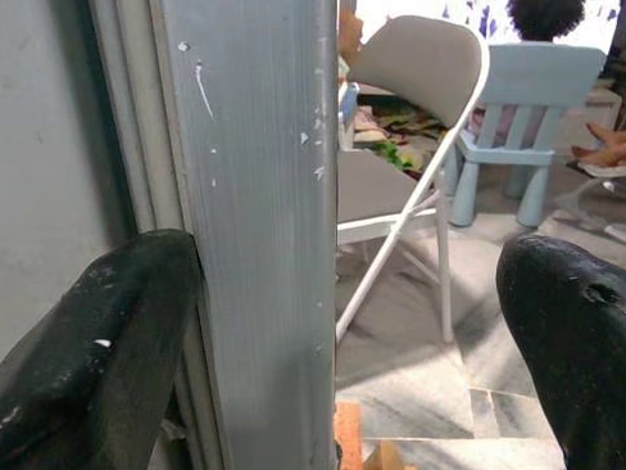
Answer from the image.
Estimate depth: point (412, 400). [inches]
44.1in.
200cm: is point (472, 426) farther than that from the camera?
No.
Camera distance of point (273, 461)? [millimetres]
136mm.
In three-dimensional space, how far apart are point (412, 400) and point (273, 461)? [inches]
41.3in.
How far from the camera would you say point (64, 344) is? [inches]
2.5in.
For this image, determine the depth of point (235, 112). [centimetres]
8.8cm.
